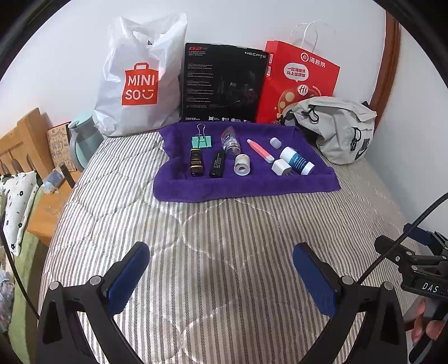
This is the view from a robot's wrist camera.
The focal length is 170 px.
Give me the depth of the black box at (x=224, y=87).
15.0 inches
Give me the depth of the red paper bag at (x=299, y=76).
13.3 inches
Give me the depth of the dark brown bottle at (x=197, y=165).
12.3 inches
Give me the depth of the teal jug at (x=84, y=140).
14.3 inches
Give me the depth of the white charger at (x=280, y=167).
12.5 inches
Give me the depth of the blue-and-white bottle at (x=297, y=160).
12.9 inches
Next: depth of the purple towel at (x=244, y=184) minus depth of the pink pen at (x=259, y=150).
-3.9 inches
